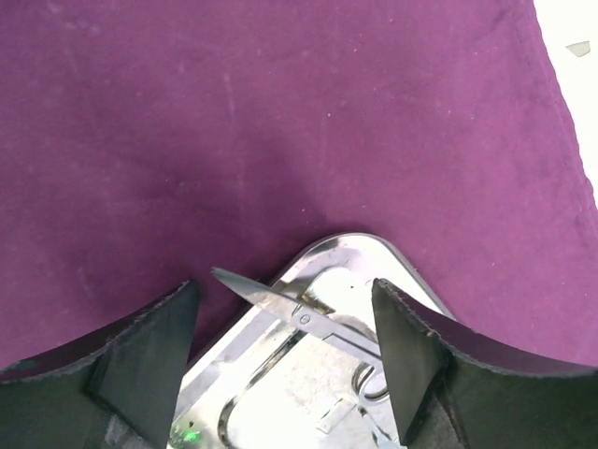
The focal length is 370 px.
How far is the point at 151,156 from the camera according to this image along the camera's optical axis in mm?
129

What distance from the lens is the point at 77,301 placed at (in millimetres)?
135

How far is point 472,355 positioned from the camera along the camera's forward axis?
7.6 cm

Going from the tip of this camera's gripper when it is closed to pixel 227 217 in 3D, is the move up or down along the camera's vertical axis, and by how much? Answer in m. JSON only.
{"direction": "up", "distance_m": 0.028}

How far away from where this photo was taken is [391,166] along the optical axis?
16.2 centimetres

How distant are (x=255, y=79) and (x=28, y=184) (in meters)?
0.08

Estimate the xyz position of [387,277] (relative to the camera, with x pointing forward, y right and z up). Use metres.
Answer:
(0.179, 0.040, -0.024)

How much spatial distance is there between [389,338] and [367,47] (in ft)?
0.36

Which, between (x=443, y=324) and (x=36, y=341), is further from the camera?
(x=36, y=341)

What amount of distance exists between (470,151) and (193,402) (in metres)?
0.17

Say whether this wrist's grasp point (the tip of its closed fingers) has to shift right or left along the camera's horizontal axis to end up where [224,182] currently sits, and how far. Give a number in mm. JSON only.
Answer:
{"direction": "left", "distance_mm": 23}

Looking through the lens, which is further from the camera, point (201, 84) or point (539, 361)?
point (201, 84)

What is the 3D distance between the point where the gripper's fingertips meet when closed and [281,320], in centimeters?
2.4

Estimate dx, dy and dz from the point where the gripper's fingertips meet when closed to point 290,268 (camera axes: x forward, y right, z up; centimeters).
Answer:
(0.9, 0.2, 0.7)

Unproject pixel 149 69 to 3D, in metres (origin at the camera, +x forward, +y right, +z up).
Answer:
(0.120, -0.052, 0.053)

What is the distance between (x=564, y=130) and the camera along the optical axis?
0.19m

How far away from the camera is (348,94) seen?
14.6 cm

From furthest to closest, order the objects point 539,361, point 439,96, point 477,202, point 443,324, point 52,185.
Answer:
point 477,202, point 439,96, point 52,185, point 443,324, point 539,361

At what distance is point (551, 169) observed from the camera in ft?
0.65

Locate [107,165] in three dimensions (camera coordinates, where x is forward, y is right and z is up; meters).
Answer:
(0.125, -0.068, 0.022)

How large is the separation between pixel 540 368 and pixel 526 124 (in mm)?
157

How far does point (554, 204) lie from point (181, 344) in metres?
0.21

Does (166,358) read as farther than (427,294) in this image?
No

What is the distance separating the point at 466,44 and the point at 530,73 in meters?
0.04

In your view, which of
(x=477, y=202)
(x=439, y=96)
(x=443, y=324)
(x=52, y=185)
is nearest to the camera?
(x=443, y=324)

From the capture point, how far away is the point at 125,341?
0.289ft

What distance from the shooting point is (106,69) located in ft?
0.38
